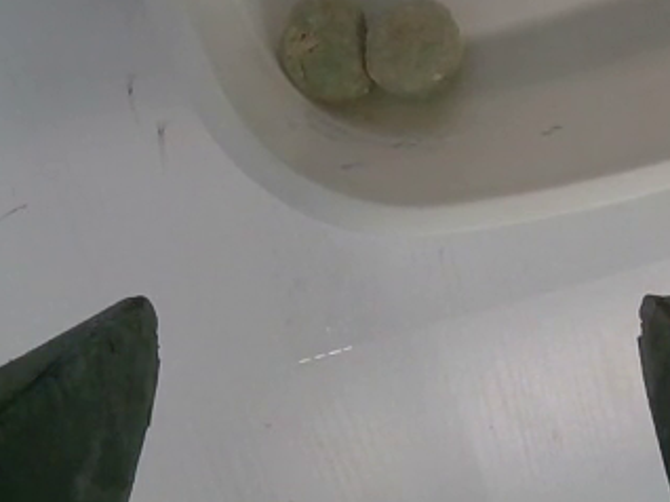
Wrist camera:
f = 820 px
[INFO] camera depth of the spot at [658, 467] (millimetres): 307
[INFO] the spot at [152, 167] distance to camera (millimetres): 290
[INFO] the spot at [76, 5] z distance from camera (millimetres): 280
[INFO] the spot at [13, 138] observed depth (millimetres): 290
